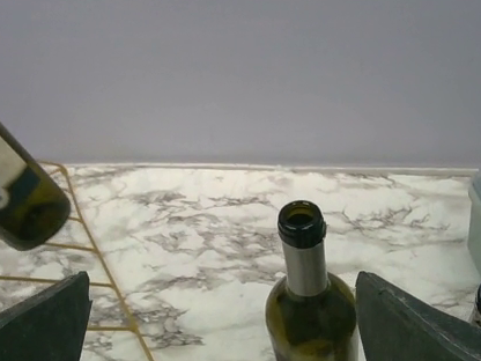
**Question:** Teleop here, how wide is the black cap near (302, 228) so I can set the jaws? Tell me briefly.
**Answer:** roughly 2.9 cm

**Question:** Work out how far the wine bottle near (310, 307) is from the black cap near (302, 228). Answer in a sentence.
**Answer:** I get 7.8 cm.

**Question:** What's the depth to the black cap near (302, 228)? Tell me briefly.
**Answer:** Depth: 27.2 cm.

